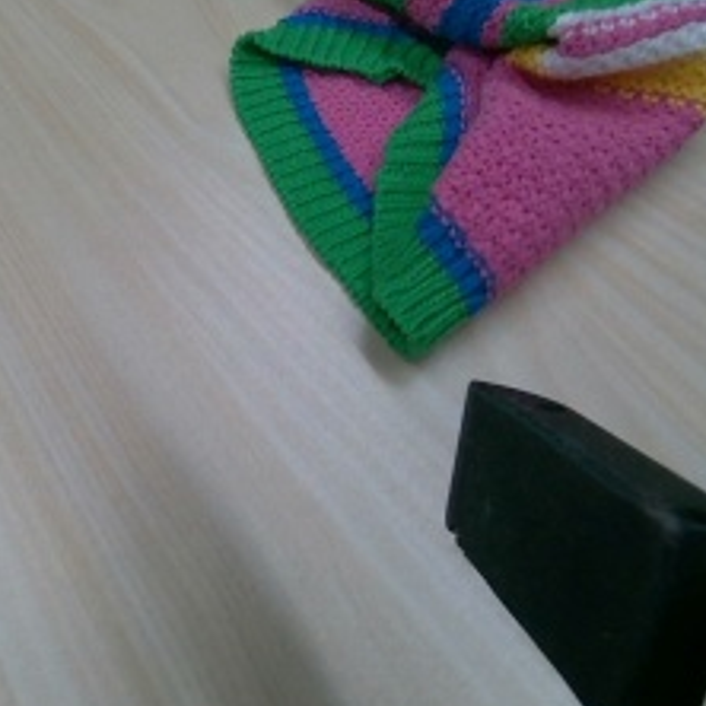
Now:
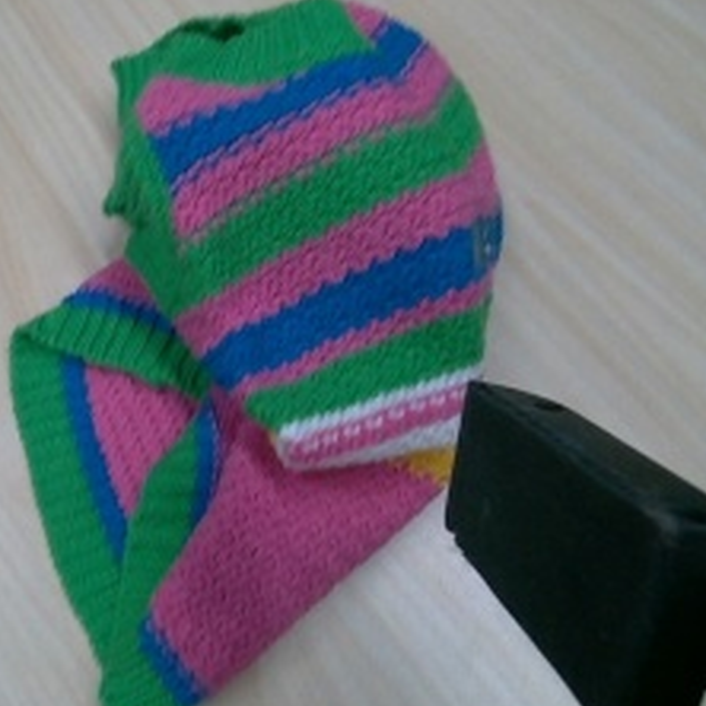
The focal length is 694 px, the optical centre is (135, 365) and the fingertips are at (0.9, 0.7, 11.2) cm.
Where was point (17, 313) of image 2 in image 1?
[227, 46]
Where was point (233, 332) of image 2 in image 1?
out of view
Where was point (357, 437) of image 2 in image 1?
[633, 28]
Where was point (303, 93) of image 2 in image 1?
out of view
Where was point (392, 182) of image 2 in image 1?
out of view
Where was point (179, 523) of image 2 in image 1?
[429, 169]
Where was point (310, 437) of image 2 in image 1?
[587, 22]
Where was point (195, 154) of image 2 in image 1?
out of view
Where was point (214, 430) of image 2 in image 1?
[459, 83]
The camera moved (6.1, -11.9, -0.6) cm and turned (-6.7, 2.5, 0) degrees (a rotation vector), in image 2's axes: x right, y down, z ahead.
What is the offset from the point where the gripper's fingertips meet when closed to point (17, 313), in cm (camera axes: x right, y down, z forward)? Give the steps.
Same point in image 1: (227, 46)
Lens distortion: small
Corrected for the turn = (227, 46) rotated by (6.7, -2.5, 0) degrees = (201, -56)
Shift in y = -56 - 313 = -369 px
Pixels from centre = -56 - 365 = -421 px
Depth = (focal length * move down - pixels from centre * move ahead) / shift = (694 * (-11.9) - (-421) * (-0.6)) / (-369) = (-8258.6 - 252.6) / (-369) = -8511.2 / (-369) = 23.1 cm
Right of the camera = (x - centre x) * depth / focal length = (17 - 135) * 23.1 / 694 = -3.9 cm
Down from the camera = (y - centre y) * depth / focal length = (313 - 365) * 23.1 / 694 = -1.7 cm
Offset = (right, down, depth) - fingertips = (-3.9, -1.7, 23.1) - (0.9, 0.7, 11.2) = (-4.8, -2.4, 11.9) cm
Would closing now pinch that exact spot? no
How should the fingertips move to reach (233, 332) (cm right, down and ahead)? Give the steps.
Same point in image 1: out of view, so can't triangulate
Depth by eye: about 18.0 cm
Right of the camera = (x - centre x) * depth / focal length = (233 - 135) * 18.0 / 694 = 2.5 cm
Down from the camera = (y - centre y) * depth / focal length = (332 - 365) * 18.0 / 694 = -0.9 cm
Offset = (right, down, depth) - fingertips = (2.5, -0.9, 18.0) - (0.9, 0.7, 11.2) = (1.6, -1.6, 6.8) cm
Would closing now pinch that exact spot? no
